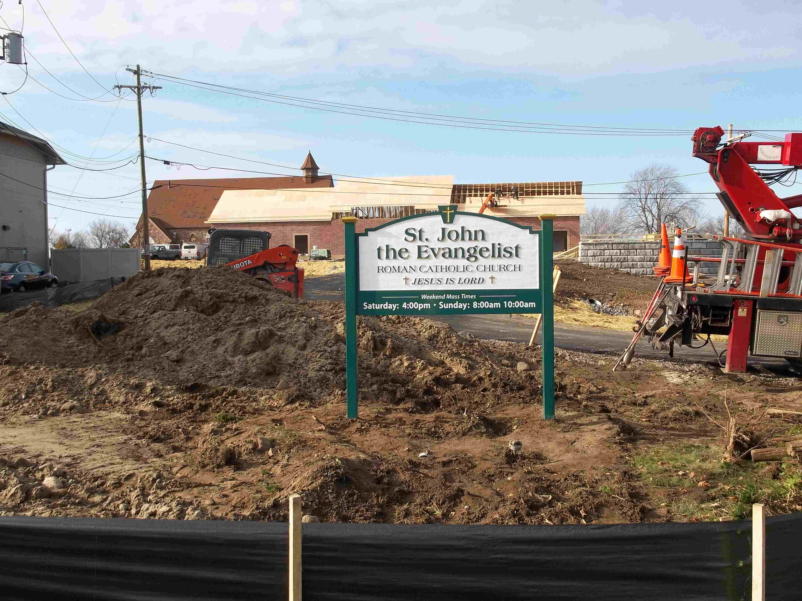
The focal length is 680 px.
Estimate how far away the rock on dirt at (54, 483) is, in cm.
563.3
